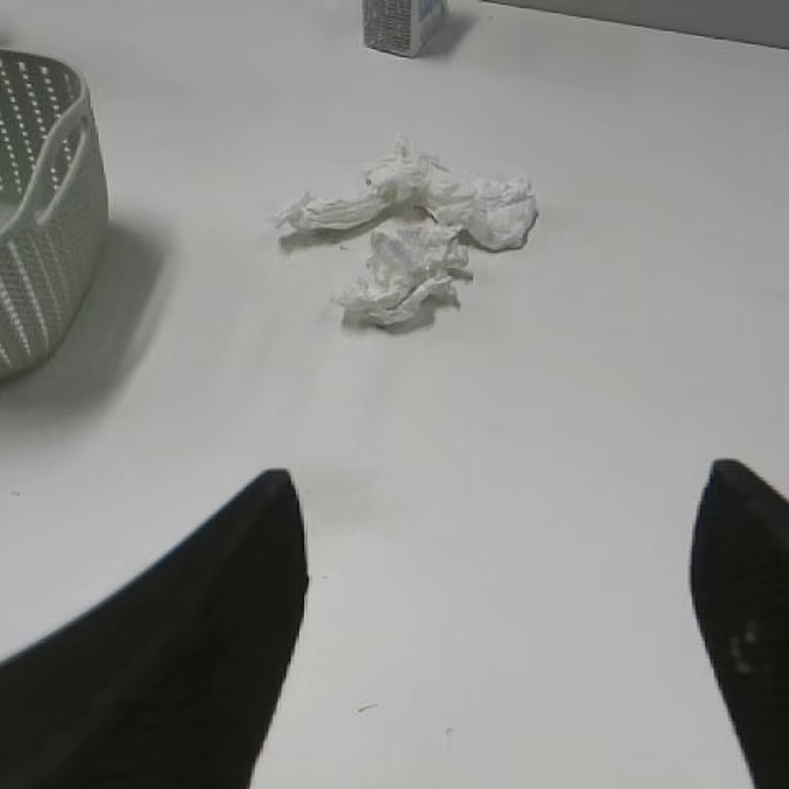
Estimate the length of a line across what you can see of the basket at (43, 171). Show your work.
Real size ≈ 13.8 cm
Opposite edges: (46, 58), (46, 359)
Size in the image = 359 − 58 = 301 px
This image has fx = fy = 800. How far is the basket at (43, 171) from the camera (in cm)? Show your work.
Distance from the camera = focal length × real size ÷ size in the image = 800 × 13.8 ÷ 301 = 36.7 cm
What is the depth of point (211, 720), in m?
0.09
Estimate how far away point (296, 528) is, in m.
0.12
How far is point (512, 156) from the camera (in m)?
0.50
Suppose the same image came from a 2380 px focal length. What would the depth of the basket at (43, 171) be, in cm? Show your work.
Distance from the camera = focal length × real size ÷ size in the image = 2380 × 13.8 ÷ 301 = 109.1 cm
